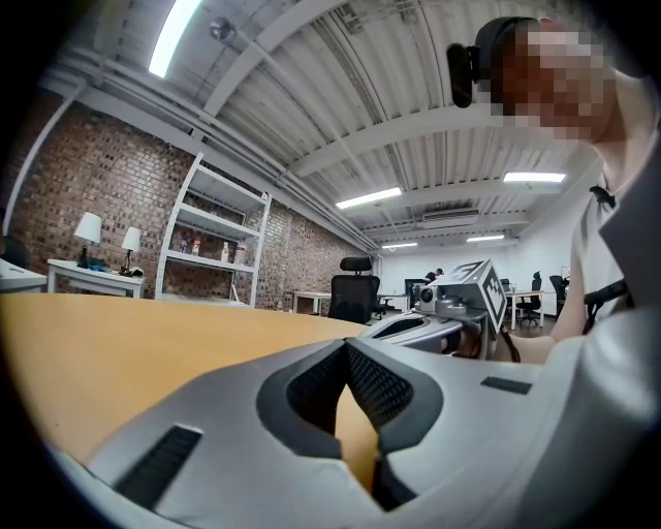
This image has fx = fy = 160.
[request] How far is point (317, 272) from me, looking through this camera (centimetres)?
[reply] Point (317, 272) sits about 356.6 cm away.
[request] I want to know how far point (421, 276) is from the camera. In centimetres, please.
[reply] Estimated at 495.9 cm.
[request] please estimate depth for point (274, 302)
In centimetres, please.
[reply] 252.5 cm.
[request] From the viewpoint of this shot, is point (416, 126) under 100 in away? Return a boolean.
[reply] True
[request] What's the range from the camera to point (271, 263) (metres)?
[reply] It's 2.516 m away.
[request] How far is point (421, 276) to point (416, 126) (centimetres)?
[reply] Close to 457.9 cm.
